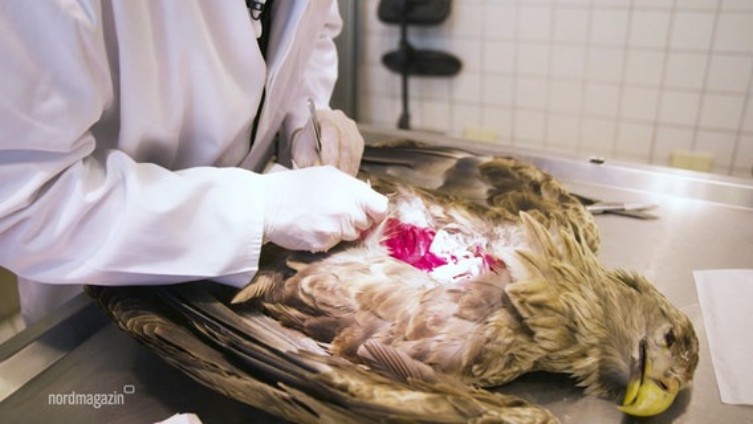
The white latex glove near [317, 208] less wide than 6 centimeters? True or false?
false

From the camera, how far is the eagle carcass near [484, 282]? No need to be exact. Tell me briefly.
The distance from the camera to the eagle carcass near [484, 282] is 100 centimeters.

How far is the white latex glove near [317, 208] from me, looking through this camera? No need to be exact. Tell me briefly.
The range from the camera to the white latex glove near [317, 208] is 108 centimeters.

